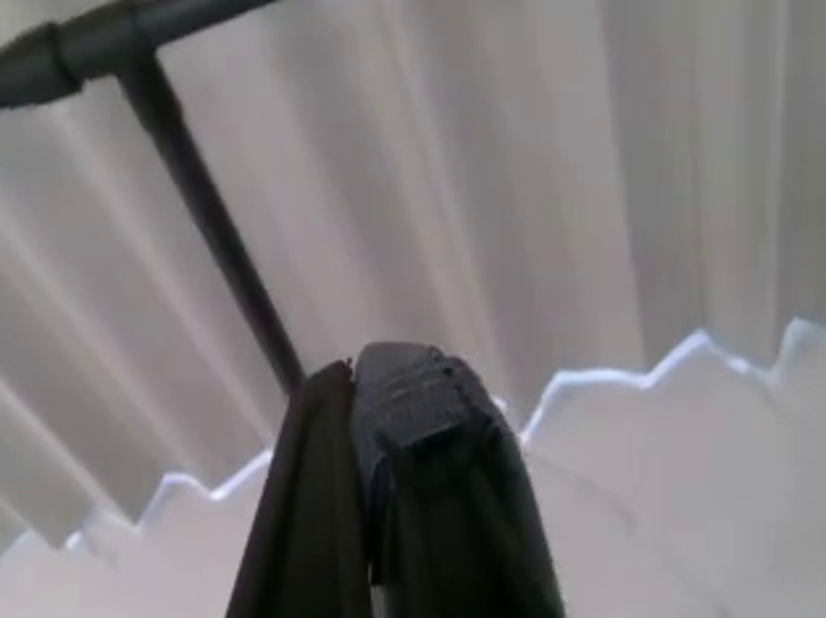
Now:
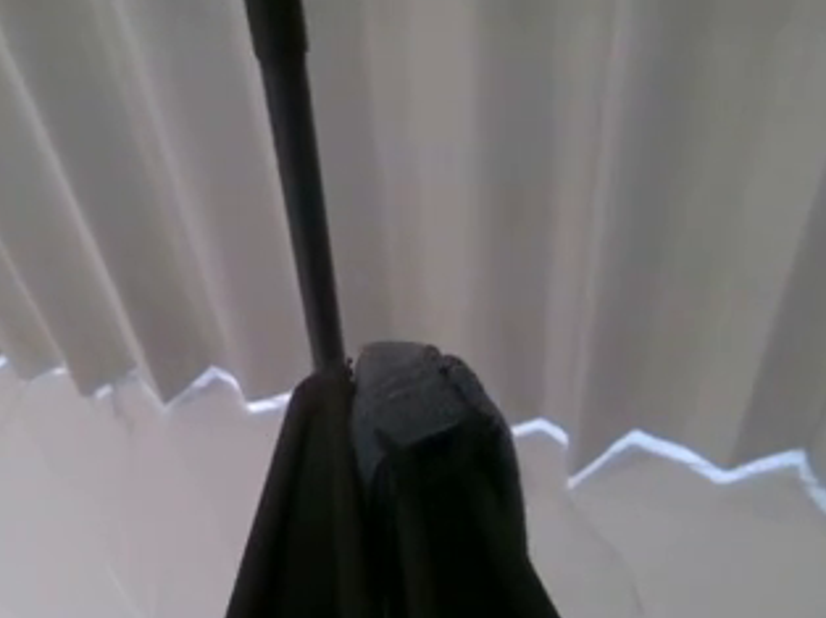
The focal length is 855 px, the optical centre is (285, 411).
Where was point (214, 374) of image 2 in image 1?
[170, 480]
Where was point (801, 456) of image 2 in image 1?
[703, 335]
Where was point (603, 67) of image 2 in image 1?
[399, 75]
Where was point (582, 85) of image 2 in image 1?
[389, 97]
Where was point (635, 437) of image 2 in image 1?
[561, 377]
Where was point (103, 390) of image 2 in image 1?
[74, 536]
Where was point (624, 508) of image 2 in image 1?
[579, 441]
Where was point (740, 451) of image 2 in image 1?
[651, 352]
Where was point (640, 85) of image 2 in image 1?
[435, 79]
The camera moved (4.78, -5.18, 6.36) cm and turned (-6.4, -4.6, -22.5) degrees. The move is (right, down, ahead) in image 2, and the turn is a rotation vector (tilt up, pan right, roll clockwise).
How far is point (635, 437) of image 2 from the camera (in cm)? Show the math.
Same point in image 1: (561, 377)
Lens distortion: small
Without the rotation = (561, 377) rotated by (6.4, 4.6, 22.5) degrees = (649, 407)
Disparity in y = 407 - 437 = -30 px
Pixels from centre = 407 - 411 = -4 px
Depth = (focal length · move down - pixels from centre · move ahead) / disparity = (855 · (-5.18) - (-4) · 6.36) / (-30) = (-4428.9 - (-25.44)) / (-30) = -4403.46 / (-30) = 146.8 cm
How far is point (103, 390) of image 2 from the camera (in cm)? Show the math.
Same point in image 1: (74, 536)
Lens distortion: small
Without the rotation = (74, 536) rotated by (6.4, 4.6, 22.5) degrees = (132, 366)
Disparity in x = 132 - 103 = 29 px
Pixels from centre = 132 - 285 = -153 px
Depth = (focal length · move right - pixels from centre · move ahead) / disparity = (855 · 4.78 - (-153) · 6.36) / 29 = (4086.9 - (-973.08)) / 29 = 5059.98 / 29 = 174.5 cm
